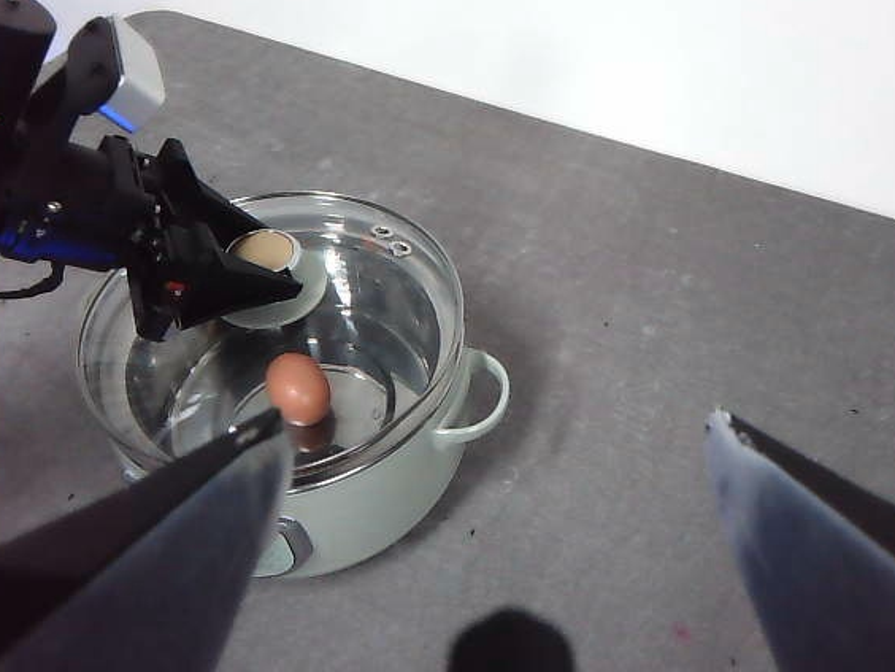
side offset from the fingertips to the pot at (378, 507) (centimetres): 8 left
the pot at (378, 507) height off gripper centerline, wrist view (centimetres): 22 down
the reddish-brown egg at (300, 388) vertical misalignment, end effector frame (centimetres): 18 down
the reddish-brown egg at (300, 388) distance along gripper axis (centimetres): 33
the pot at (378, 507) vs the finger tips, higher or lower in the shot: lower
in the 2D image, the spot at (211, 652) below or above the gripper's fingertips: below
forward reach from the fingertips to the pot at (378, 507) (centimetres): 26
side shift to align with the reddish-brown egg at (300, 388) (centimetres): 14 left
